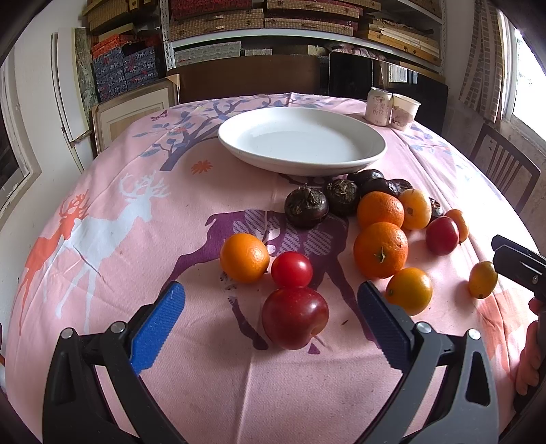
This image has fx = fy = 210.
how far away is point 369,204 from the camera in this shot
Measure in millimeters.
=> 170 mm
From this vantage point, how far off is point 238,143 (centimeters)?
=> 29.7 cm
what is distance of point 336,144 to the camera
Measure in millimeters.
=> 310 mm
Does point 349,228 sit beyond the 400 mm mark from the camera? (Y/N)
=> N
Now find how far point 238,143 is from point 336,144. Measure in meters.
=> 0.157 m
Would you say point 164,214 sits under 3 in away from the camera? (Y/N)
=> N
